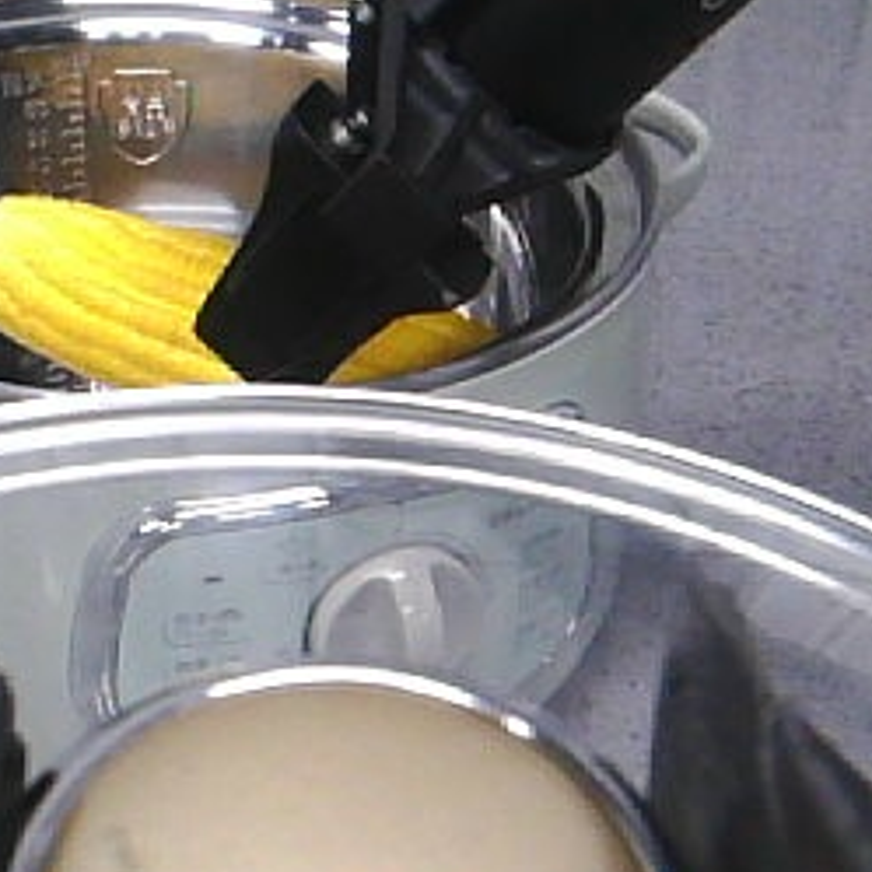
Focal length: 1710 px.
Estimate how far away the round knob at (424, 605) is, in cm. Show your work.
Actual size: about 3.6 cm
Opposite edges: (313, 605), (488, 605)
Apparent size = 488 - 313 = 175 px
Distance = focal length * actual size / apparent size = 1710 * 3.6 / 175 = 35.2 cm
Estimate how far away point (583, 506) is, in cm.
20.4
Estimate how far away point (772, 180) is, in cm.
74.4
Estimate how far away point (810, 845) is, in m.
0.092
